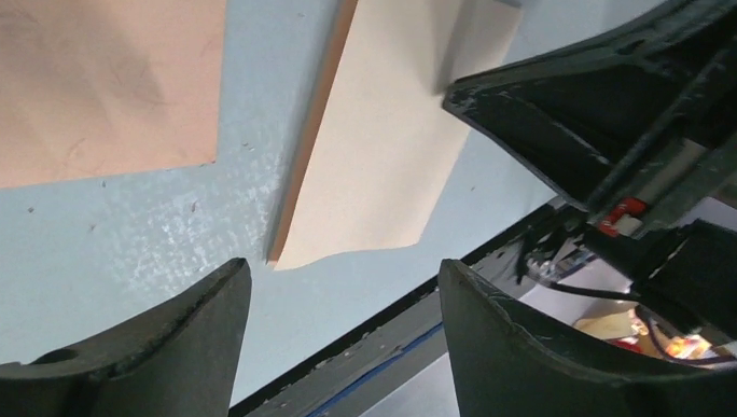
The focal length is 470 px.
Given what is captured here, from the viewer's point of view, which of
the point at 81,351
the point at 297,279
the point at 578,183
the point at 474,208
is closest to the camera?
the point at 81,351

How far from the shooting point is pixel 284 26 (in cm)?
15.6

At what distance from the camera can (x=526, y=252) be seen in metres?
0.407

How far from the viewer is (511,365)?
0.086 m

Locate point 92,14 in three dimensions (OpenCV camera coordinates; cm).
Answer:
(-7.4, -5.2, 12.0)

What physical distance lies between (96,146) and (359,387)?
0.935 feet

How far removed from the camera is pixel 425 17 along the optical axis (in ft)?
0.629

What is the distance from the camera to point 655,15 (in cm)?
17.9

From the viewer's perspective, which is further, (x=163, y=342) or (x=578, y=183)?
(x=578, y=183)

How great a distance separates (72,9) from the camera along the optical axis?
0.382ft

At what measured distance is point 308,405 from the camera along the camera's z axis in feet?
1.105

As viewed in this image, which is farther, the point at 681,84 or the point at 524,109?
the point at 524,109

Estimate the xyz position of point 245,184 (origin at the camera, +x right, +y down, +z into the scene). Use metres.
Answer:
(-0.050, -0.010, 0.186)

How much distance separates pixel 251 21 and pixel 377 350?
0.880ft

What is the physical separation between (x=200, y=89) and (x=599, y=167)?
0.157 meters

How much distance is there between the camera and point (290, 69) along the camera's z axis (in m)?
0.167

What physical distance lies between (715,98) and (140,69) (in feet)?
0.600

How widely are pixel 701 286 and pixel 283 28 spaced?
366 mm

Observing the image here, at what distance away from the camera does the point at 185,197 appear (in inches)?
6.77

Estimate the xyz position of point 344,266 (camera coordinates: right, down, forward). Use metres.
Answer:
(-0.014, 0.033, 0.263)

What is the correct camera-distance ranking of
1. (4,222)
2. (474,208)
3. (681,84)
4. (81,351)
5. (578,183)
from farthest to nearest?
(474,208) → (578,183) → (681,84) → (4,222) → (81,351)

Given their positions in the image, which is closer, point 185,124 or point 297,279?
point 185,124

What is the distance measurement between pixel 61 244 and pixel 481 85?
177 mm
